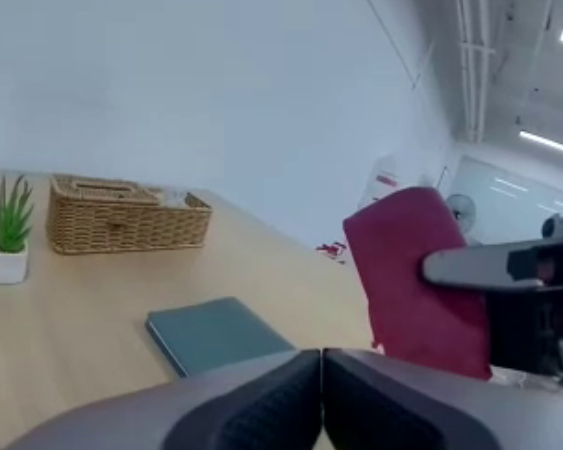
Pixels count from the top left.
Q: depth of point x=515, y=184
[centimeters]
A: Approximately 372.9 cm.
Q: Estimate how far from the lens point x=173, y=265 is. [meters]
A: That's 0.495 m.
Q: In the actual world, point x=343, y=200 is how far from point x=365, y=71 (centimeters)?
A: Somewhere around 98.0 cm.
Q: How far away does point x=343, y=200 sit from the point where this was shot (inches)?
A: Roughly 83.5 in.
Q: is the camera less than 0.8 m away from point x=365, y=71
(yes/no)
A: No
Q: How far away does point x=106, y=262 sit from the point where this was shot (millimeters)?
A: Roughly 425 mm.
